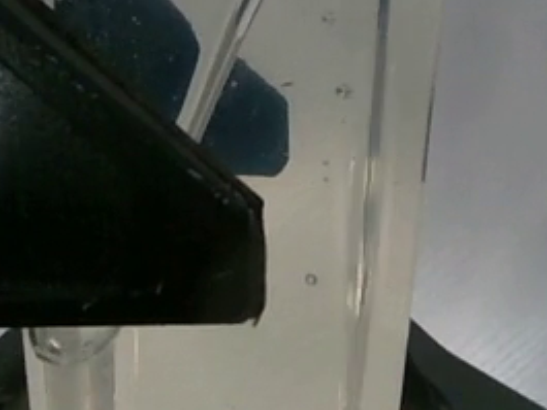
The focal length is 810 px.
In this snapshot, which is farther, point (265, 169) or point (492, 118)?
point (492, 118)

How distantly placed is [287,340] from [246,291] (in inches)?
0.92

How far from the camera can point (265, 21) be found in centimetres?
9.1

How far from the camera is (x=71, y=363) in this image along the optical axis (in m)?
0.105

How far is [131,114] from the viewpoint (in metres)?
0.077

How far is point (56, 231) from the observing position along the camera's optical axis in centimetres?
7.7

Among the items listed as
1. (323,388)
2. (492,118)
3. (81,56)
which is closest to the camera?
(81,56)

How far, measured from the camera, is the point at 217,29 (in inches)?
3.61

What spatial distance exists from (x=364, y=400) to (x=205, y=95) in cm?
4.4

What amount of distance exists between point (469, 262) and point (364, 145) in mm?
211

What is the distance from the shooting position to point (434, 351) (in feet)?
0.361

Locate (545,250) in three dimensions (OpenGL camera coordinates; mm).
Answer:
(94, -16, -285)

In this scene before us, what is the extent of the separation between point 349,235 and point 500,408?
0.026m

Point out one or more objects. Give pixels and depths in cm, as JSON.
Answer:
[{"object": "bottle", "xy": [236, 376], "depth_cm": 10.5}]

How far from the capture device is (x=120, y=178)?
0.077 m

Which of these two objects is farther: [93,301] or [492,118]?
[492,118]

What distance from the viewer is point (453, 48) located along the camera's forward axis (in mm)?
294

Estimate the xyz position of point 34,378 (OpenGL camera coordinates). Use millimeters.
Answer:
(-30, -22, -101)
